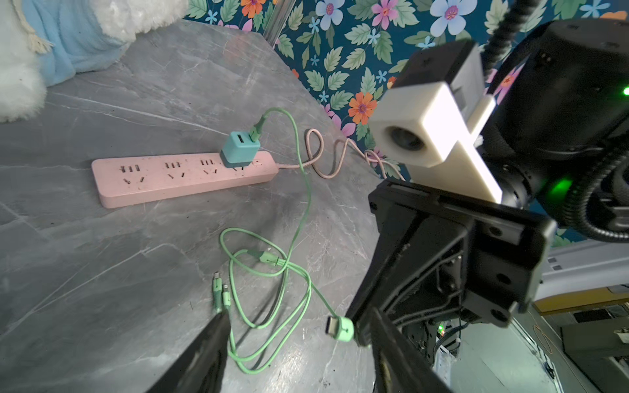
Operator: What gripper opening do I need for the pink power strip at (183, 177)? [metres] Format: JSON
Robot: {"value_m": 0.050}
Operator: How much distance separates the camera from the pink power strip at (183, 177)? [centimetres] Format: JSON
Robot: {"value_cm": 26.9}
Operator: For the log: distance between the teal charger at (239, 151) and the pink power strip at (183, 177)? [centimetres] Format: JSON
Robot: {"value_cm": 7.5}
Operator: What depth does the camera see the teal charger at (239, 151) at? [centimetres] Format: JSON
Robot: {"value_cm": 29.3}
